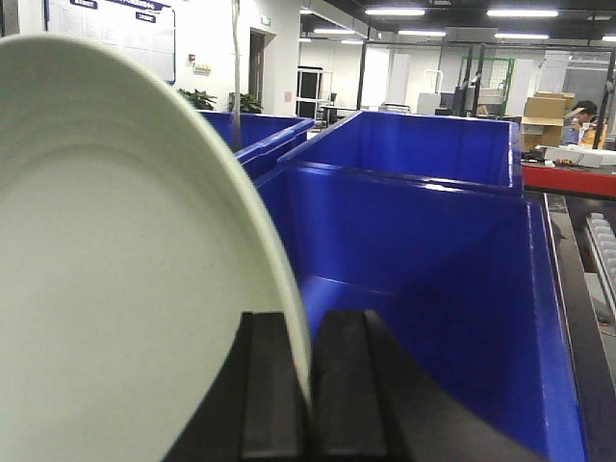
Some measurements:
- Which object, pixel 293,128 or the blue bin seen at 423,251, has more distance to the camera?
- Looks like pixel 293,128.
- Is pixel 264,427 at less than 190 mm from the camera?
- Yep.
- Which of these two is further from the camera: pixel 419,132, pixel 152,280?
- The farther one is pixel 419,132.
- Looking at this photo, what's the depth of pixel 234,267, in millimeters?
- 150 mm, roughly.
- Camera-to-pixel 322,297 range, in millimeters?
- Pixel 322,297 sits about 681 mm away.
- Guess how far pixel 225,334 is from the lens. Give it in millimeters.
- Depth: 154 mm.
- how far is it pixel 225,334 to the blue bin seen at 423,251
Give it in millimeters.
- It's about 529 mm.
